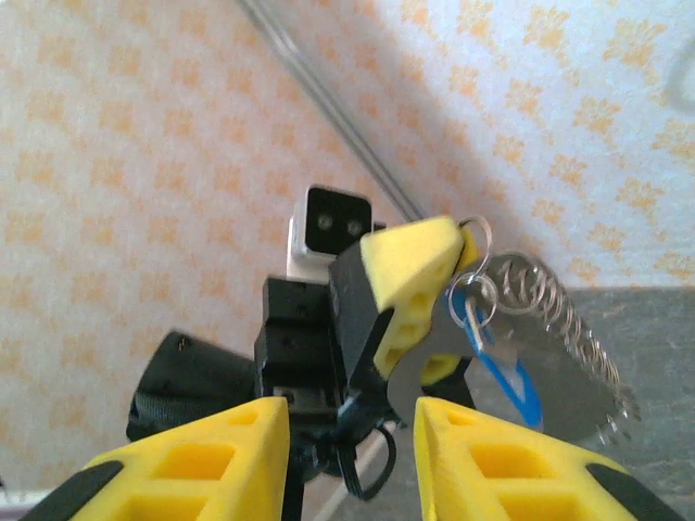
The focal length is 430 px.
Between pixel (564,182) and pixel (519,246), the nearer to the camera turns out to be pixel (564,182).
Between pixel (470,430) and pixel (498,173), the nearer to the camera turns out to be pixel (470,430).
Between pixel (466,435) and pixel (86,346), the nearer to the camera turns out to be pixel (466,435).
